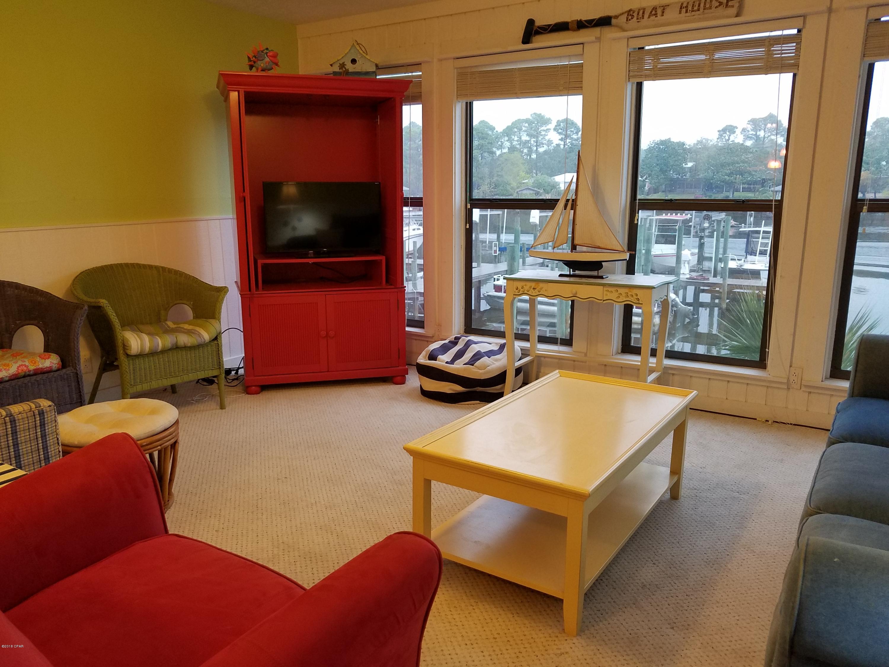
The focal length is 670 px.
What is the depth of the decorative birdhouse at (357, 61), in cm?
402.2
